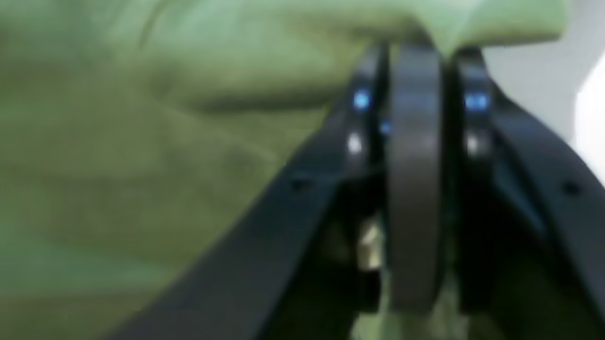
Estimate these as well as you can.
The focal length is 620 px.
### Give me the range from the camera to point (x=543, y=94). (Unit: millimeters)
about 207 millimeters

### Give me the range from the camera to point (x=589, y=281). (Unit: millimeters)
about 62 millimeters

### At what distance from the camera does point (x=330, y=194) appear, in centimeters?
about 8.3 centimeters

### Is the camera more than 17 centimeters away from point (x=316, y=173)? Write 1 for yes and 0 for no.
0

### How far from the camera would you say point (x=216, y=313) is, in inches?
about 2.6 inches

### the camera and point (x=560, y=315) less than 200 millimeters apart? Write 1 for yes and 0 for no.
1

